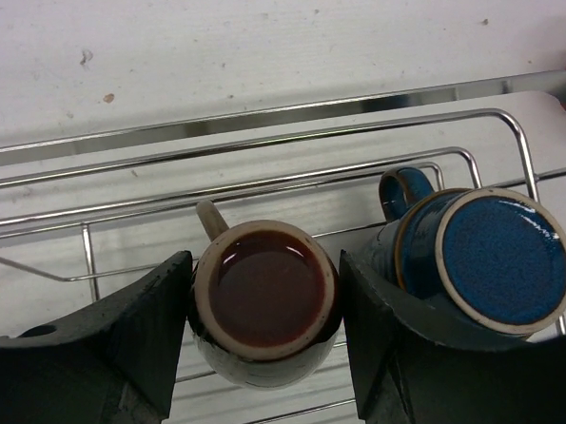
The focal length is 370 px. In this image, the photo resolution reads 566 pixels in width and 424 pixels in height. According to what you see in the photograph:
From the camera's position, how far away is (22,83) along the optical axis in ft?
0.70

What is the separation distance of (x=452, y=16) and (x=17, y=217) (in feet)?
0.97

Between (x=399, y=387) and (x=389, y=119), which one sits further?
(x=389, y=119)

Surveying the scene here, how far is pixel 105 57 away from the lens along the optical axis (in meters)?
0.22

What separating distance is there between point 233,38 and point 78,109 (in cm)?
10.2

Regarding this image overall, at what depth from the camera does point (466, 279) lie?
11.9 cm

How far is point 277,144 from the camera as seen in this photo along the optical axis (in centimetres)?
22.6

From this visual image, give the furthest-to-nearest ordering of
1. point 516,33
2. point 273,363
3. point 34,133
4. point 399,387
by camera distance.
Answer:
point 516,33 → point 34,133 → point 273,363 → point 399,387

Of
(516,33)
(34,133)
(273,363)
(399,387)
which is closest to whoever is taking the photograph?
(399,387)

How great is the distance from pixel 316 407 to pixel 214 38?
0.23 meters

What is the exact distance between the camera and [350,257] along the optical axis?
13.8 cm

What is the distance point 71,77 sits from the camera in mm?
217

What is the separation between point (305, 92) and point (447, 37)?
0.10m

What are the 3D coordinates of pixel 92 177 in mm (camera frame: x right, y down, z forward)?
(-110, -20, 213)

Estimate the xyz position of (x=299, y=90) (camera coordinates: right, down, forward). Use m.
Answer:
(0.010, -0.075, 0.231)

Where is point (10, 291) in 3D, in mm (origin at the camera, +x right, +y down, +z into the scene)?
(-151, 44, 203)

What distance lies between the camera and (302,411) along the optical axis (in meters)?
0.21

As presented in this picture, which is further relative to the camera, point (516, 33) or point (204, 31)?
point (516, 33)

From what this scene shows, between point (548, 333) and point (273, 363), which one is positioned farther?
point (548, 333)

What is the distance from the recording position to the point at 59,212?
21.0 centimetres

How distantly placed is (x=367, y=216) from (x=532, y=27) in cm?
17.6

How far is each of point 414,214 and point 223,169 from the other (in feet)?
0.40

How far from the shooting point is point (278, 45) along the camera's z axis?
23.2 centimetres
